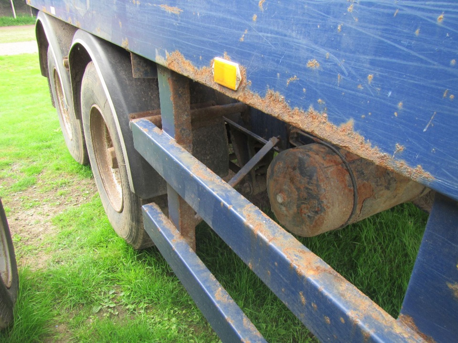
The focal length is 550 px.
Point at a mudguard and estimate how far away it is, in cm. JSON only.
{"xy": [118, 101], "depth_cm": 239.3}
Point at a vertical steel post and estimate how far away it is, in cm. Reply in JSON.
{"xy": [182, 137], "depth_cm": 219.8}
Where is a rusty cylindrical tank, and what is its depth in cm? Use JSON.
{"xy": [331, 188], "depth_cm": 211.9}
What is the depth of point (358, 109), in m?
1.36
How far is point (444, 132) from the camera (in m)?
1.26
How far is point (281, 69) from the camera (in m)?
1.49
